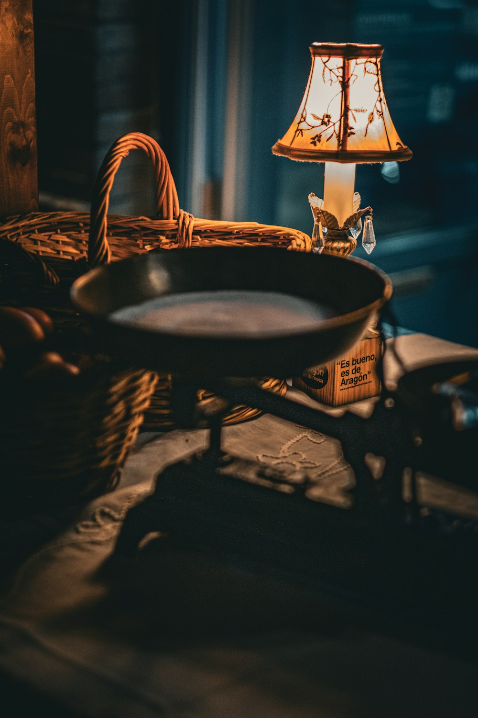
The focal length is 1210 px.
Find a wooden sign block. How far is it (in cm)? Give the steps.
Location: (344, 375)
Edge pixels: (307, 393), (380, 354)
Size in pixels = sqrt((380 - 307)^2 + (393 - 354)^2) = 83 px
Physical size: about 8.6 cm
Distance from the camera = focal length * physical size / size in pixels = 1210 * 8.6 / 83 = 125.4 cm
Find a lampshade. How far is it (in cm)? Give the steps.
Location: (344, 110)
Edge pixels: (340, 162), (348, 44)
Size in pixels = sqrt((348 - 340)^2 + (162 - 44)^2) = 118 px
Physical size: about 11.7 cm
Distance from the camera = focal length * physical size / size in pixels = 1210 * 11.7 / 118 = 120.0 cm
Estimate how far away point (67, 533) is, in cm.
108.1
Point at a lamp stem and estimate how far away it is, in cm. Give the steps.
Location: (339, 189)
Edge pixels: (339, 162), (339, 225)
Size in pixels = 225 - 162 = 63 px
Physical size: about 6.4 cm
Distance from the camera = focal length * physical size / size in pixels = 1210 * 6.4 / 63 = 122.9 cm
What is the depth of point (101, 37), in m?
1.638
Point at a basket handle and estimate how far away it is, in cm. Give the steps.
Location: (107, 184)
Edge pixels: (88, 263), (156, 140)
Size in pixels = sqrt((156 - 88)^2 + (263 - 140)^2) = 141 px
Physical size: about 12.4 cm
Distance from the camera = focal length * physical size / size in pixels = 1210 * 12.4 / 141 = 106.4 cm
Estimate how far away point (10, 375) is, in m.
1.021
